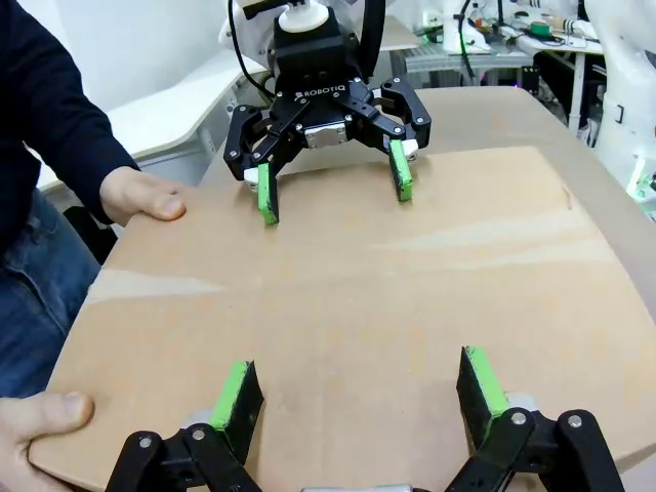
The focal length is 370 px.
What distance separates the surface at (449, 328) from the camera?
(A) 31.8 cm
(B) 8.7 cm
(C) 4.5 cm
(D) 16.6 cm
D
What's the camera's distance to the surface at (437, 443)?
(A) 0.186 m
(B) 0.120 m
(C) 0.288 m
B
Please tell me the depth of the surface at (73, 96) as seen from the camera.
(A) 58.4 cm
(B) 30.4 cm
B
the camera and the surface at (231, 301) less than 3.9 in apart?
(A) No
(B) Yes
A
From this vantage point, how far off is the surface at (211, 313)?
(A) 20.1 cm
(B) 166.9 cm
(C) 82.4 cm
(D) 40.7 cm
A
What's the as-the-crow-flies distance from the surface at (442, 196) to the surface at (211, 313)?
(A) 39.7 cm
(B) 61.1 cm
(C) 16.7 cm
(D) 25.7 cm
C
